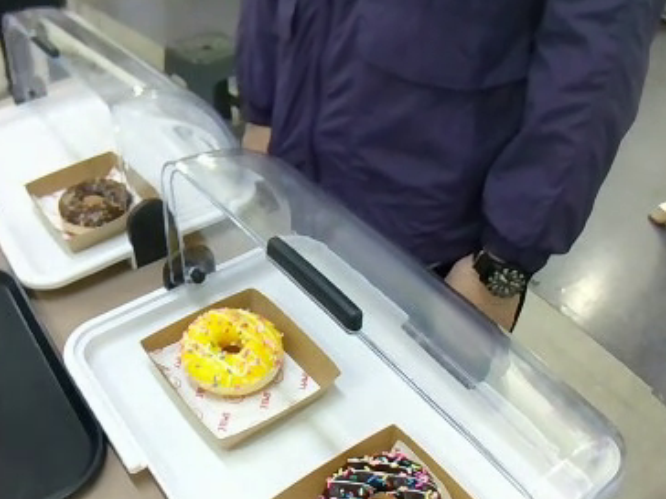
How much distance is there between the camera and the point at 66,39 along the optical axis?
28.91 inches

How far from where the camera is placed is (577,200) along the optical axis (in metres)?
0.59

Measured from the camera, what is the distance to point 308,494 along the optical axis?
19.12 inches

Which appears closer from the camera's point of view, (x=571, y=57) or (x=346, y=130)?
(x=571, y=57)

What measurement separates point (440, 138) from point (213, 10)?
1.31m

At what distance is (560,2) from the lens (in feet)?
1.74

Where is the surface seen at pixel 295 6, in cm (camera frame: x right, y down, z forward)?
(-3.4, -26.0, 67.8)

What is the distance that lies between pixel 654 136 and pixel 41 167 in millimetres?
2758

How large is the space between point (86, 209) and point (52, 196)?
98 mm

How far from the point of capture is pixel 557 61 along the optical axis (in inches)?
21.61

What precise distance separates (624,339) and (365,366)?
1486 millimetres

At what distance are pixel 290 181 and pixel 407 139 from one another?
0.13 meters

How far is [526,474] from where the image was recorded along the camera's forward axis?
524mm

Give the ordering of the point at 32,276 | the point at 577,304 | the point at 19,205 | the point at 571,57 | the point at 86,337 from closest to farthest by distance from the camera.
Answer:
the point at 571,57 → the point at 86,337 → the point at 32,276 → the point at 19,205 → the point at 577,304

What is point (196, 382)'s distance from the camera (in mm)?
562

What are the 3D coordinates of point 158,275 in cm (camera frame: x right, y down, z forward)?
(-18.9, 2.7, 70.4)

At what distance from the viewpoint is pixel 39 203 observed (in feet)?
2.57

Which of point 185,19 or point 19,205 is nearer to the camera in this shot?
point 19,205

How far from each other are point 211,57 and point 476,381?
0.58m

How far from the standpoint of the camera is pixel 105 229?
0.73 meters

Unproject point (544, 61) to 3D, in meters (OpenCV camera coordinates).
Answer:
(0.191, -0.170, 0.561)

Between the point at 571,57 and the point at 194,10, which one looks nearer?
the point at 571,57

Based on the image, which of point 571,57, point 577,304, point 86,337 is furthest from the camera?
point 577,304
